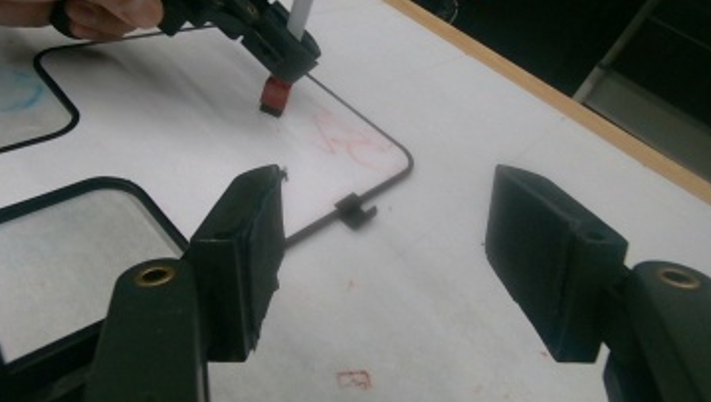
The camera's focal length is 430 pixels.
Query: The point at (157, 94) is how far from the camera?
Result: 264 mm.
Query: Give me the range from the camera to the point at (321, 189).
Result: 247 mm.
Query: By how much does the camera's distance to the point at (507, 22) exceed its distance to the point at (395, 321)?
Result: 1593 mm.
Query: Seen from the camera, which is farther off, the point at (523, 329) or the point at (668, 101)?
Result: The point at (668, 101).
Query: How far is the point at (135, 151) from where the picture was taken?
Result: 227 mm.
